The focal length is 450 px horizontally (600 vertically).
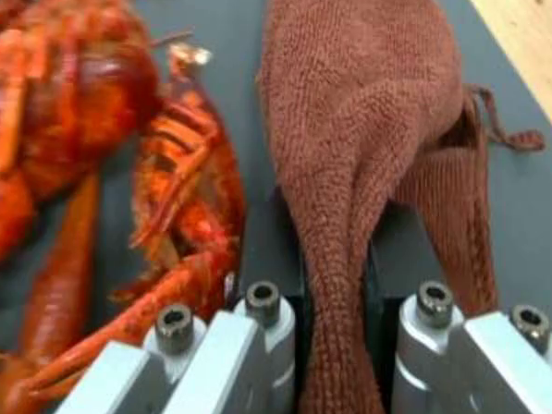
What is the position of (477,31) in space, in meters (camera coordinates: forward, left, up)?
(0.243, -0.112, 0.073)

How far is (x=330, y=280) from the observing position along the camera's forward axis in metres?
0.10

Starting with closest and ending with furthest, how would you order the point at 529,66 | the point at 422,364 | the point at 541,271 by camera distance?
the point at 422,364
the point at 541,271
the point at 529,66

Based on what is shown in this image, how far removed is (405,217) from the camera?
0.11 metres

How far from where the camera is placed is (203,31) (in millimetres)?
171

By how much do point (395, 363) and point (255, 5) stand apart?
133mm

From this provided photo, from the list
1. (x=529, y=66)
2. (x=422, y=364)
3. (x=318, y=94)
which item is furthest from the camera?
(x=529, y=66)

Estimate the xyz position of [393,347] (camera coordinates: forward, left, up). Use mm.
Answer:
(96, -25, -23)

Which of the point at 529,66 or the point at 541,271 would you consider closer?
the point at 541,271

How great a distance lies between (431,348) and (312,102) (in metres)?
0.06

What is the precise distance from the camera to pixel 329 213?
4.14 inches

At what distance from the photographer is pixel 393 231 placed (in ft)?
0.36

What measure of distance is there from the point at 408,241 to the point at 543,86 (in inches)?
7.49

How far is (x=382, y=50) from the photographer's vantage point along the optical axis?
130mm

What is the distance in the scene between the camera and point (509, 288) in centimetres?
16.3

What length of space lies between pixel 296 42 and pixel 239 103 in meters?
0.04

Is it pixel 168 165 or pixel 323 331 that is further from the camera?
pixel 168 165

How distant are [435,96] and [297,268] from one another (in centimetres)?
6.0

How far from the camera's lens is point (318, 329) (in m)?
0.10

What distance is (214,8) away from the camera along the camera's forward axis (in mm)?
179

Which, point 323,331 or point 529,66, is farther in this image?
point 529,66

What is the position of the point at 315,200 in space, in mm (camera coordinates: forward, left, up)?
(107, -10, 1)
